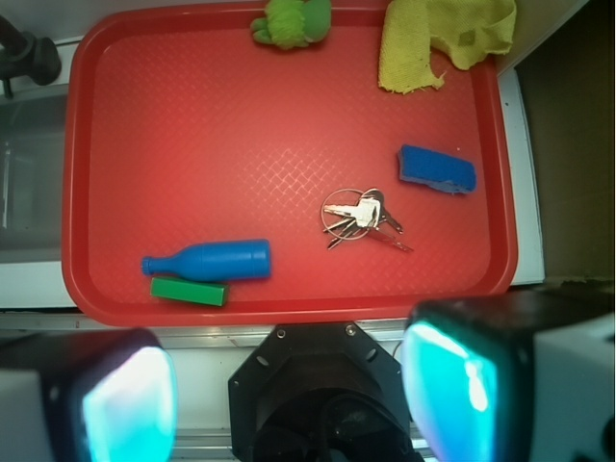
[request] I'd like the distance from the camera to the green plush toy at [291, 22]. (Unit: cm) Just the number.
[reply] 26.7
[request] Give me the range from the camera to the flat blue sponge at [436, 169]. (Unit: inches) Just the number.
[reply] 10.7
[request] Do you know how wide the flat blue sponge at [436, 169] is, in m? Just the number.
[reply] 0.032
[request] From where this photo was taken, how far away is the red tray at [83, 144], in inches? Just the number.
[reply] 11.1
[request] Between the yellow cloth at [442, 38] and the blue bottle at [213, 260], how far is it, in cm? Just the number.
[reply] 29.2
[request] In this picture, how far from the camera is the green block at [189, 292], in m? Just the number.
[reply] 0.256
